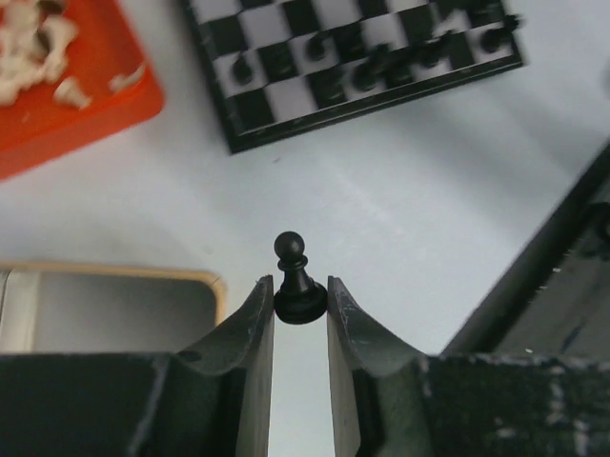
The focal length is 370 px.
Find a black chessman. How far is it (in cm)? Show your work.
Location: (299, 300)
Opposite edges: (300, 236), (300, 324)
Span in pixels = 324 - 236 = 88 px
True span ~ 3.2 cm
Depth = focal length * true span / span in pixels = 370 * 3.2 / 88 = 13.5 cm
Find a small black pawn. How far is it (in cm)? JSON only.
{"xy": [494, 38], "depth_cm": 36.9}
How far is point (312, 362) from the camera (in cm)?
34.9
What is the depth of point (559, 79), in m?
0.406
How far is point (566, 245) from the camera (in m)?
0.397
